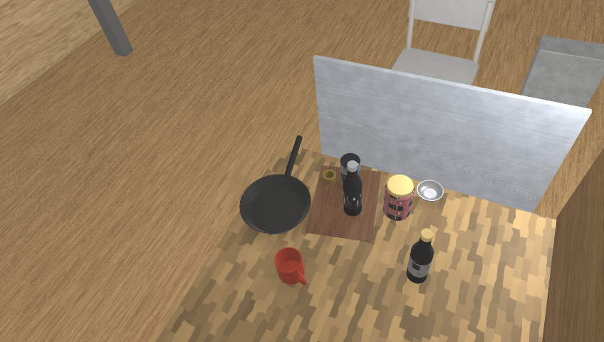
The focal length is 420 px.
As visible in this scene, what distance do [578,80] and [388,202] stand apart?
1.867 metres

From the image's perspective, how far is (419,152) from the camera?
183.1cm

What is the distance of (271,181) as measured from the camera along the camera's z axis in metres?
1.483

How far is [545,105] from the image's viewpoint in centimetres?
141.2

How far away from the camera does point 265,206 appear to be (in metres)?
1.445

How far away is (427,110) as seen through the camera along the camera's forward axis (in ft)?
5.378

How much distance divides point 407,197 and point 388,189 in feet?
0.204

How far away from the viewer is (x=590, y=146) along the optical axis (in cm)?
247.3

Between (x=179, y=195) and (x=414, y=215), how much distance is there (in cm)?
160.9

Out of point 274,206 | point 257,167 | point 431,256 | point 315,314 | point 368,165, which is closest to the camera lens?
point 431,256

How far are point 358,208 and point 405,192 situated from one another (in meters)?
0.173

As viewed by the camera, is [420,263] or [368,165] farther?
[368,165]

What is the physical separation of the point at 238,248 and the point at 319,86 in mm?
801

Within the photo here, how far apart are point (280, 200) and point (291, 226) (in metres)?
0.116

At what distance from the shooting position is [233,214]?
2.410m

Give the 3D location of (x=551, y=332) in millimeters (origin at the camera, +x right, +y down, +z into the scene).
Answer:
(617, 399, 1042)

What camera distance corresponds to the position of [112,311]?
210.9cm

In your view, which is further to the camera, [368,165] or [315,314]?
[368,165]

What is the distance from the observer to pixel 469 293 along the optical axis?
1.191 metres

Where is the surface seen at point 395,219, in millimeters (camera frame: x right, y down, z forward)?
(300, 154, 1350)

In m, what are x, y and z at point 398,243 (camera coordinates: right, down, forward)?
(0.300, 0.225, 1.312)

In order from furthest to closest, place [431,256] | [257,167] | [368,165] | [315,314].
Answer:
[257,167], [368,165], [315,314], [431,256]

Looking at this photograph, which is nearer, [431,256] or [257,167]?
[431,256]
